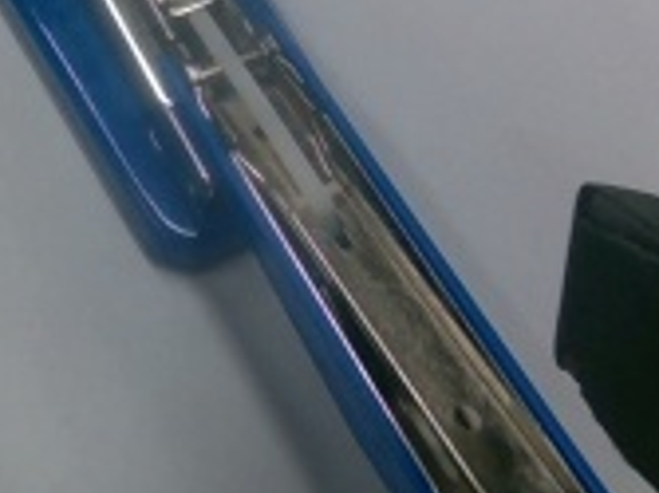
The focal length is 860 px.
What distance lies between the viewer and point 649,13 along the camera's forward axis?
0.23 metres

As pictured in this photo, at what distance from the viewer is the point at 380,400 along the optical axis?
5.33 inches

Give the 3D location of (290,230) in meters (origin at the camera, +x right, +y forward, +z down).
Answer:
(-0.007, 0.147, -0.003)

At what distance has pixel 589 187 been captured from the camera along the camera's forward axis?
0.10 metres

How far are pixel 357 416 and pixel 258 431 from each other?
29 mm

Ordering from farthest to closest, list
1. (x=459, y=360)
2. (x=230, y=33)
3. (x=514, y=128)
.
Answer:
(x=514, y=128), (x=230, y=33), (x=459, y=360)

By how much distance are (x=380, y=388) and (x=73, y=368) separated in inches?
2.41

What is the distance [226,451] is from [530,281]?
72 mm

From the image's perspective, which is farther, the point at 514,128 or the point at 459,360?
the point at 514,128

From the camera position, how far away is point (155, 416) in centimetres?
16.0

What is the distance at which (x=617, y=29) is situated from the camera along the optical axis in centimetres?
22.2

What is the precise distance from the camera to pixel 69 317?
164 millimetres

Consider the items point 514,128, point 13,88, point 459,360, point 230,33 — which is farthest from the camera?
point 514,128

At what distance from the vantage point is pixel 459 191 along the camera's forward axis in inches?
7.62

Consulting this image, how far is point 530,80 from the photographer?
211 mm

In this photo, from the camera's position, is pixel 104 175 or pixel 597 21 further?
pixel 597 21

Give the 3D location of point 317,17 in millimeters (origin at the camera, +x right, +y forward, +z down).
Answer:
(-3, 207, -55)

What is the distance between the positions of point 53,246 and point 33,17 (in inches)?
2.08

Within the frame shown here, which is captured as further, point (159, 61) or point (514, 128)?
point (514, 128)

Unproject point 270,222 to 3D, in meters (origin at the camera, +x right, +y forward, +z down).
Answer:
(-0.010, 0.148, -0.004)

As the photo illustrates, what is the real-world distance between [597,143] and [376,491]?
0.10 metres

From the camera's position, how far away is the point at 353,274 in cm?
14.4

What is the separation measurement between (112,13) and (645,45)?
130mm
